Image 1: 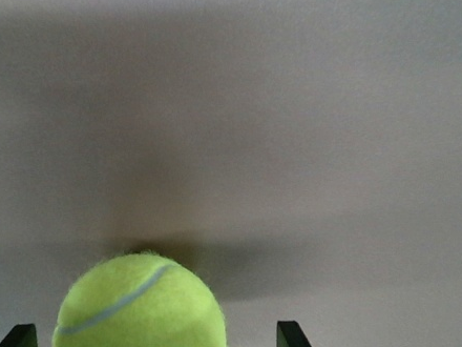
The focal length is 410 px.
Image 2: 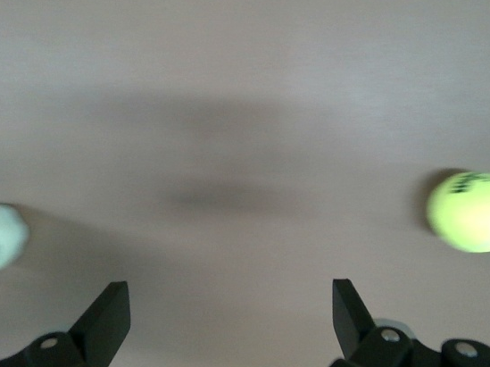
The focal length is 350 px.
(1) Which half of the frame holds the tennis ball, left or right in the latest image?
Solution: right
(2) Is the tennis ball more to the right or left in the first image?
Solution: left
